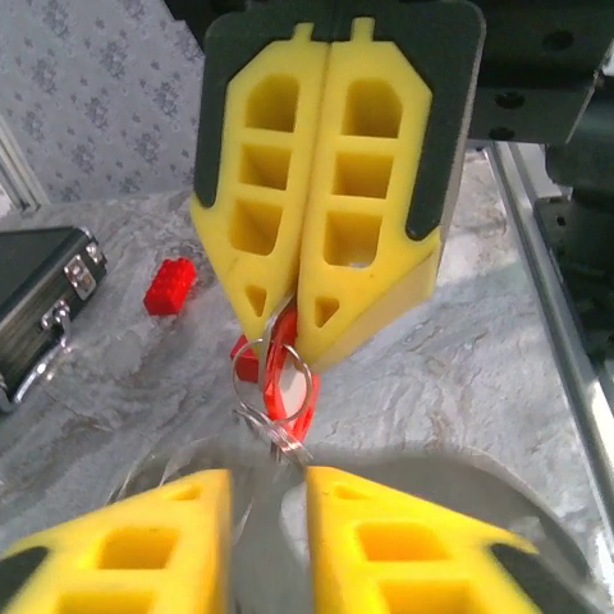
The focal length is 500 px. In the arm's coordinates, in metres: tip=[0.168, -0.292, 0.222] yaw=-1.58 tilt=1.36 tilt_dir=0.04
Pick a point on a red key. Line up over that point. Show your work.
Red key: pixel (287, 371)
Going straight down, the gripper lands: below the image
Offset right in the image ≈ 0.007 m
Offset up in the image ≈ 0.024 m
Image right, in the arm's axes = (cos(yaw), sin(yaw)) = (cos(-1.58), sin(-1.58)) = (-0.009, -1.000)
Image up, in the arm's axes = (-sin(yaw), cos(yaw)) = (1.000, -0.009)
Move = offset right × image right + offset up × image up = 0.007 × (-0.009, -1.000) + 0.024 × (1.000, -0.009) = (0.024, -0.007) m
New position = tip + move = (0.168, -0.292) + (0.024, -0.007) = (0.192, -0.299) m
Length of the move = √(0.024² + (-0.007)²) = 0.025 m
Lined up to begin with (within 0.02 m)? 0.025 ≥ 0.02, so no
